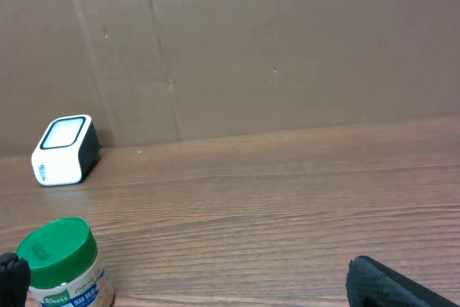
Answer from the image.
What lateral correction lines the TCP up with the jar?
4.2 in to the left
vertical gripper-frame offset to the jar?
5.8 in down
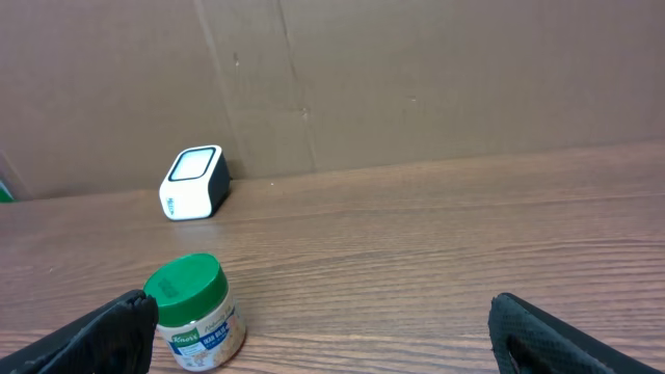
What lateral correction lines the TCP up with the green lid?
4.7 in to the left
vertical gripper-frame offset to the jar?
5.9 in down
